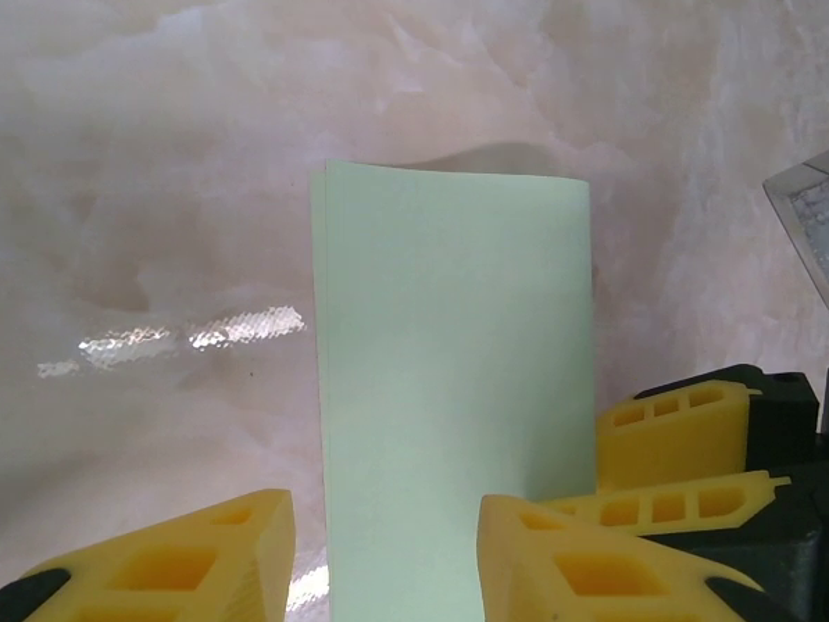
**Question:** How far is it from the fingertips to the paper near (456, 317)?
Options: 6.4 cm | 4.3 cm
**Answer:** 6.4 cm

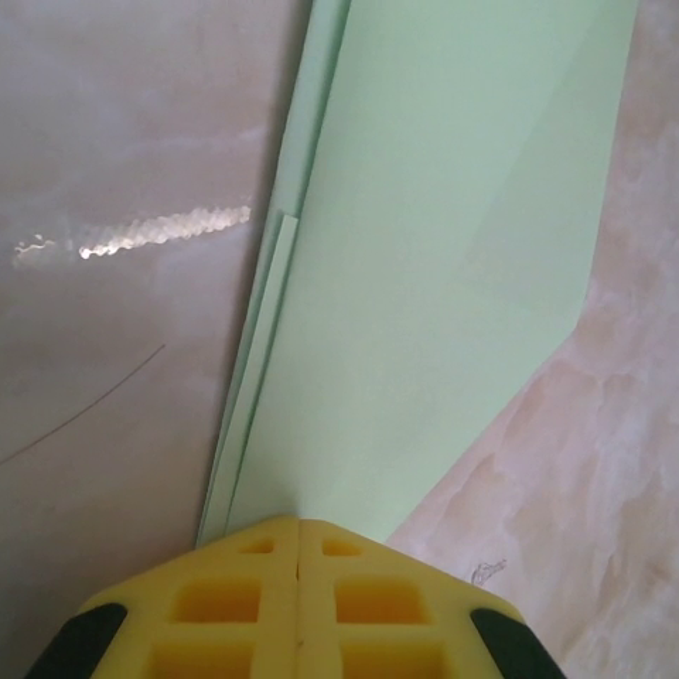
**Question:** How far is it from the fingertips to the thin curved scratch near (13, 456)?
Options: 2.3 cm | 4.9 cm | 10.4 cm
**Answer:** 4.9 cm

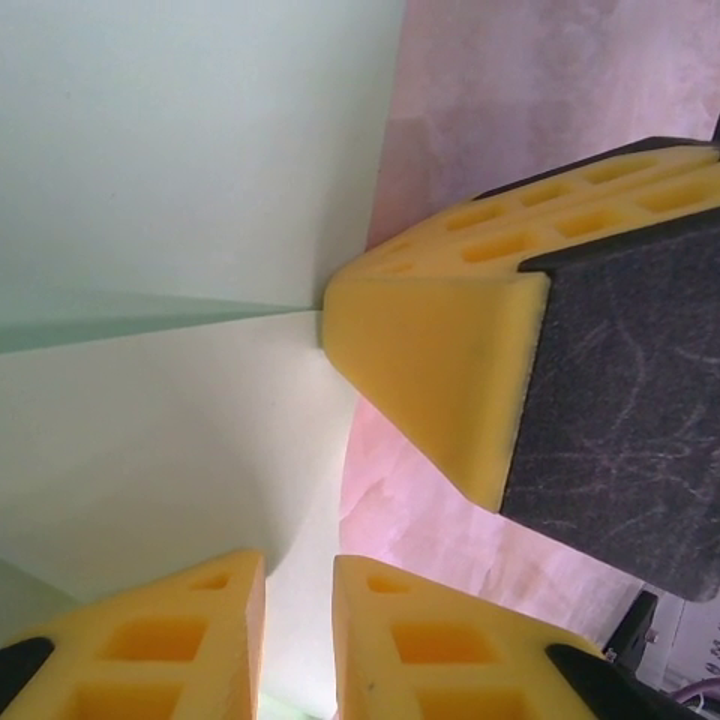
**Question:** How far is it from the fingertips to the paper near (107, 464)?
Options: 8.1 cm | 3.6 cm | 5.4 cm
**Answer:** 3.6 cm

